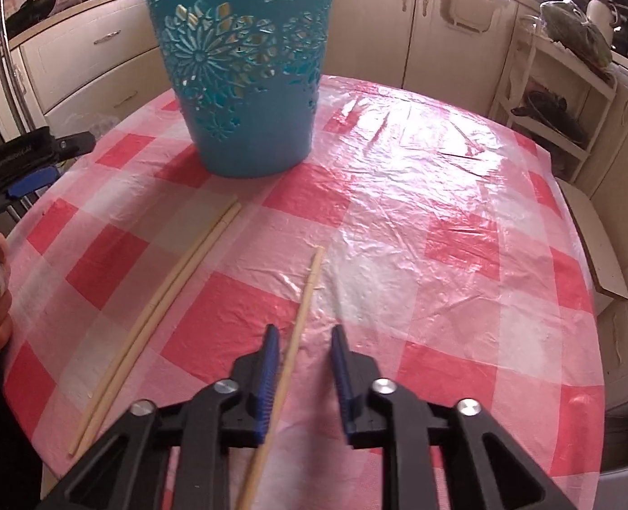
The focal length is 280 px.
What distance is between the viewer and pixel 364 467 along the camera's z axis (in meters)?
0.088

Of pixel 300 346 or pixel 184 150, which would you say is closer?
pixel 300 346

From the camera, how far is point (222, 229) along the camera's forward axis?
6.58 inches

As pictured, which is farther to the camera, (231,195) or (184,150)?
(184,150)

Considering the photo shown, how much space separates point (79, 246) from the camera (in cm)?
15.5

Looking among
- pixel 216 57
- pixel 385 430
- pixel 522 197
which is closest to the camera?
pixel 385 430

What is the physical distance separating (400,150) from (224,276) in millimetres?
182

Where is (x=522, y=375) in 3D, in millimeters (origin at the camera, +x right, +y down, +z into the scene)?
(114, 63, 108)

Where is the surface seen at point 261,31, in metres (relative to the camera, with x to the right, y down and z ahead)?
(-0.026, -0.117, 0.108)

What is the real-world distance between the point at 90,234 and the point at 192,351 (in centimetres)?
13.5

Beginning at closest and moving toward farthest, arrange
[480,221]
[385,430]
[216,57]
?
[385,430], [216,57], [480,221]

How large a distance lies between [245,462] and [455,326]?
121 millimetres

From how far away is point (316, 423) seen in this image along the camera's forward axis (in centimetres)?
10.2

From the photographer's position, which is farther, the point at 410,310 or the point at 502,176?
the point at 502,176

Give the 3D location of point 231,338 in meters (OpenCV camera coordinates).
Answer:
(-0.039, 0.040, 0.126)

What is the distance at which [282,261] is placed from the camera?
154 millimetres

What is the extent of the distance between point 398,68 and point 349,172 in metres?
0.973

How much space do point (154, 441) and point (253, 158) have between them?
0.176 metres

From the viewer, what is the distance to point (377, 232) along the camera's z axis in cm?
16.9

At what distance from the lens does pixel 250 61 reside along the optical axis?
0.401 feet

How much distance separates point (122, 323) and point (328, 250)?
126 mm

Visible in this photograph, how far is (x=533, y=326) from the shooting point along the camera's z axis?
0.412 feet

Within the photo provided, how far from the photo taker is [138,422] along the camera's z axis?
5.4cm
